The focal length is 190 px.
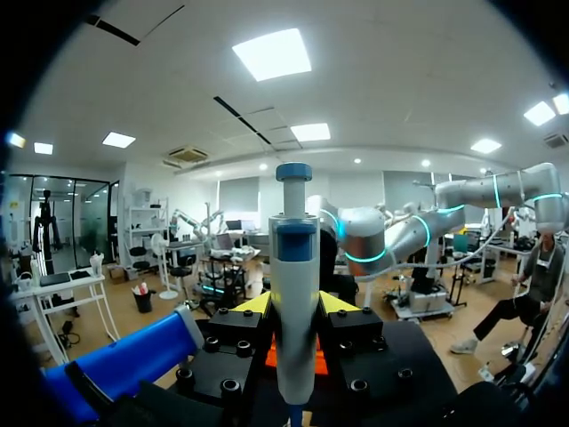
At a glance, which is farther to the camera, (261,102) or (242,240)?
(242,240)

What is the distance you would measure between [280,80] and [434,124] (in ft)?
7.934

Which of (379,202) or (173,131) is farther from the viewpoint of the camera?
(379,202)

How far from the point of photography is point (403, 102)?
69.94 inches

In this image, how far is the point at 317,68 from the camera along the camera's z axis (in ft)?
4.602

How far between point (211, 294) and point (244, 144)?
277.2cm

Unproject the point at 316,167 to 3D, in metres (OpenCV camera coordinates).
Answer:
(0.630, -1.475, 4.874)

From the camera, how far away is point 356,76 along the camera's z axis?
146.6 centimetres

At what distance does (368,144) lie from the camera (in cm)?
338.4

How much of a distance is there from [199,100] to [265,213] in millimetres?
4108

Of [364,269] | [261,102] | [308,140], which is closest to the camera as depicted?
[364,269]

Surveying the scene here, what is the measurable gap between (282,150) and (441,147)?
348.1cm

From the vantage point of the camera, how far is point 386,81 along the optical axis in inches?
56.93

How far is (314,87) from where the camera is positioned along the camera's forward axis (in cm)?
174.2

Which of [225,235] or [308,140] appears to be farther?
[308,140]

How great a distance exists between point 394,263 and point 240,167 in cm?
473.8

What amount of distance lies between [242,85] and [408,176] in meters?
4.923

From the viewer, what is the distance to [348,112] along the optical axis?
2257 millimetres

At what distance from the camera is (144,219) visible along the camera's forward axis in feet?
11.714

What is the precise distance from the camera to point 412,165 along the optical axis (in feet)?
13.505

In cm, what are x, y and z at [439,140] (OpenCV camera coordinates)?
(278.0, -157.5, 252.6)

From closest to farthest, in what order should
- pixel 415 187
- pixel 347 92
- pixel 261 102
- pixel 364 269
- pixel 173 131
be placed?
pixel 364 269
pixel 347 92
pixel 261 102
pixel 173 131
pixel 415 187

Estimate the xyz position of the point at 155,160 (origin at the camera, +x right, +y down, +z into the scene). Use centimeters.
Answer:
(-331.8, -149.8, 345.8)
